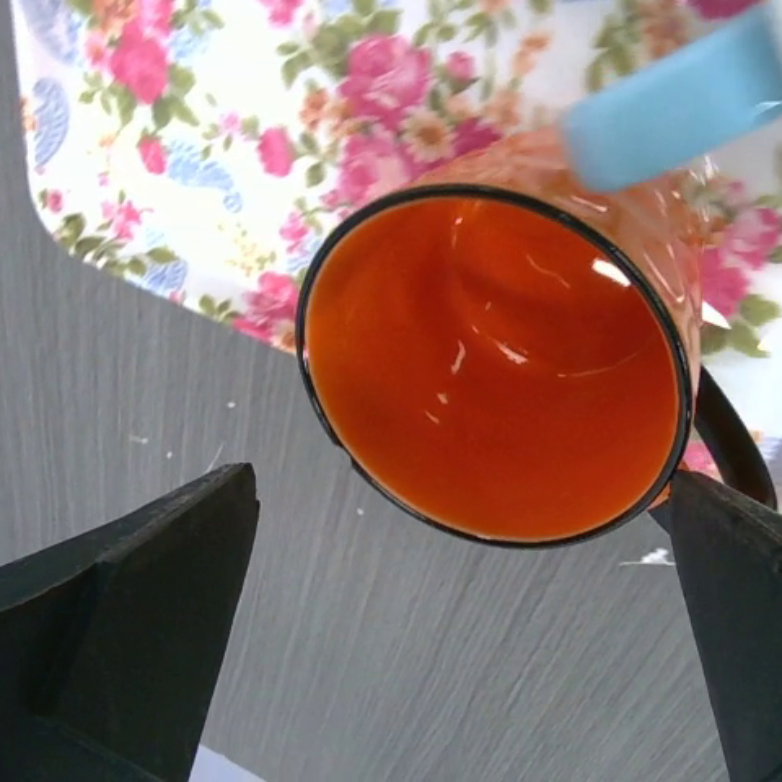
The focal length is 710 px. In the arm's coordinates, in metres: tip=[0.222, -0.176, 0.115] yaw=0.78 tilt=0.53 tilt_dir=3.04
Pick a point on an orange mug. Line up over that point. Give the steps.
Orange mug: pixel (531, 334)
Spot straight below the gripper: (539, 363)
Offset right in the picture ≈ -0.003 m
Offset up in the picture ≈ 0.007 m
Picture right, in the arm's axes = (cos(yaw), sin(yaw)) = (cos(0.78), sin(0.78)) = (0.711, 0.703)
Picture up, in the arm's axes = (-sin(yaw), cos(yaw)) = (-0.703, 0.711)
Move = offset right × picture right + offset up × picture up = -0.003 × (0.711, 0.703) + 0.007 × (-0.703, 0.711) = (-0.007, 0.003) m
New position = tip + move = (0.222, -0.176) + (-0.007, 0.003) = (0.215, -0.173) m
Distance to move = √((-0.007)² + 0.003²) = 0.008 m
Lined up to begin with (within 0.02 m)? 0.008 < 0.02, so yes
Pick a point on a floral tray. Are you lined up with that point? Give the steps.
Floral tray: pixel (230, 118)
Spot straight below the gripper: (539, 363)
Offset right in the picture ≈ -0.119 m
Offset up in the picture ≈ 0.059 m
Picture right, in the arm's axes = (cos(yaw), sin(yaw)) = (cos(0.78), sin(0.78)) = (0.711, 0.703)
Picture up, in the arm's axes = (-sin(yaw), cos(yaw)) = (-0.703, 0.711)
Move = offset right × picture right + offset up × picture up = -0.119 × (0.711, 0.703) + 0.059 × (-0.703, 0.711) = (-0.126, -0.042) m
New position = tip + move = (0.222, -0.176) + (-0.126, -0.042) = (0.096, -0.218) m
Distance to move = √((-0.126)² + (-0.042)²) = 0.133 m
Lined up (within 0.02 m)? 0.133 ≥ 0.02, so no
